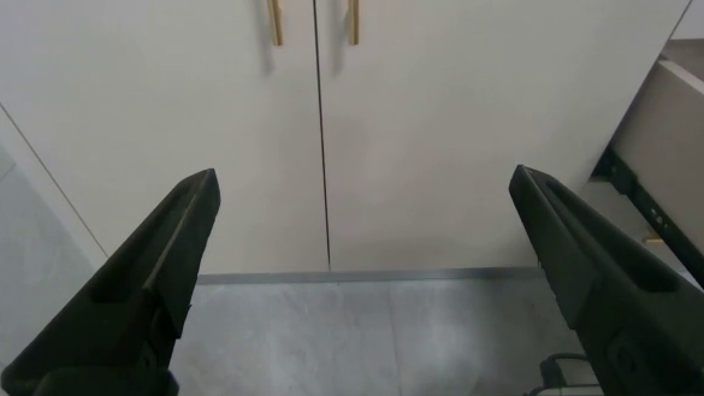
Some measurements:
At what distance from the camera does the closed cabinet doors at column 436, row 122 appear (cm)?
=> 49.9 cm
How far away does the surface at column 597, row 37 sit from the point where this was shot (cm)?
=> 43.3 cm
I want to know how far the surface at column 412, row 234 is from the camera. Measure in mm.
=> 650 mm
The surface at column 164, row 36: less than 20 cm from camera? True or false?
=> false
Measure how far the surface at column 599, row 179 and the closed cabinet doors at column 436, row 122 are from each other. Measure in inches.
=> 11.2 in
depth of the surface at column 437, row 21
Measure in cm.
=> 40.8 cm
